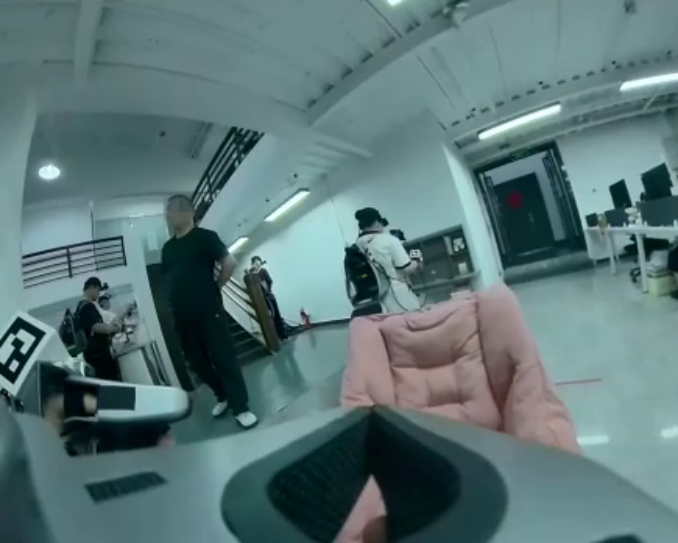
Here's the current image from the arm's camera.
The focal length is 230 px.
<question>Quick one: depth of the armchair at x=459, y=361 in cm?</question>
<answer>70 centimeters</answer>
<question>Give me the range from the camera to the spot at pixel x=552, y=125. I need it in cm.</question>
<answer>270 centimeters</answer>
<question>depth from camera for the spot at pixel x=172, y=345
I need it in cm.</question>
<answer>259 centimeters</answer>
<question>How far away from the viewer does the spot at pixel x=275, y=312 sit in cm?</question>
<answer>397 centimeters</answer>
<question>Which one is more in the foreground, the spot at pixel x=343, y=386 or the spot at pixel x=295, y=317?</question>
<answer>The spot at pixel x=343, y=386</answer>
